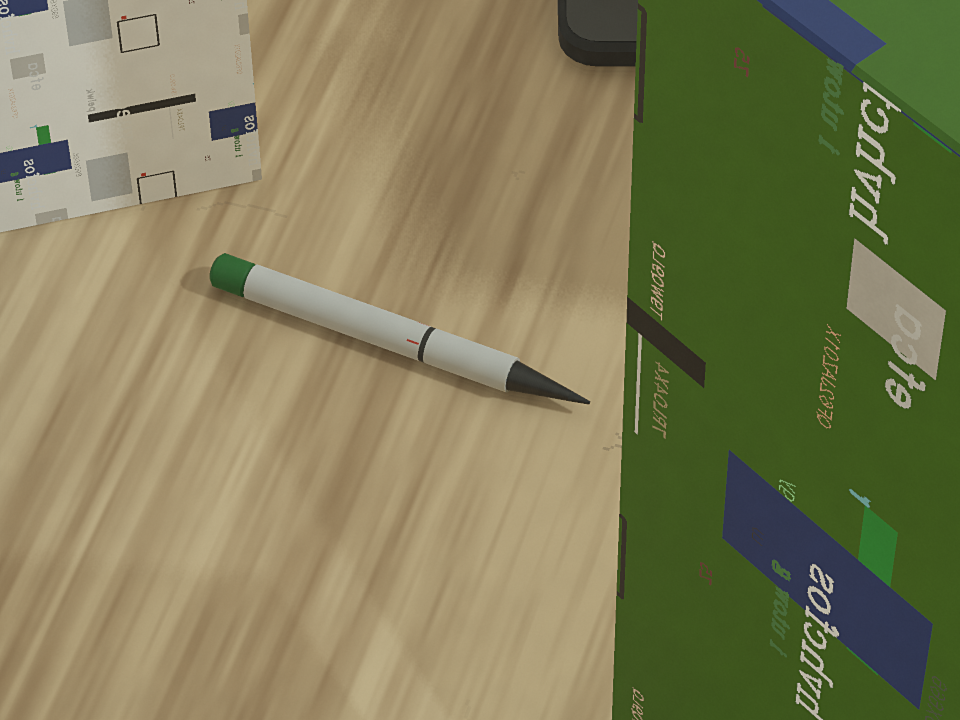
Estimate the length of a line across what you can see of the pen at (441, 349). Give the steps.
True span ≈ 9.3 cm
Edges: (211, 267), (589, 402)
Span in pixels = √((589 − 211)² + (402 − 267)²) = 401 px
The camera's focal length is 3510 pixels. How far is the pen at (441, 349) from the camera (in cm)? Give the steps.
Distance from the camera = focal length × true span / span in pixels = 3510 × 9.3 / 401 = 81.4 cm
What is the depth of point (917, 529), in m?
0.506
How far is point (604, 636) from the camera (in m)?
0.744
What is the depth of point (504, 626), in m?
0.746
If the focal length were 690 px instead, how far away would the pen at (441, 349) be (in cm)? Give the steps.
Distance from the camera = focal length × true span / span in pixels = 690 × 9.3 / 401 = 16.0 cm
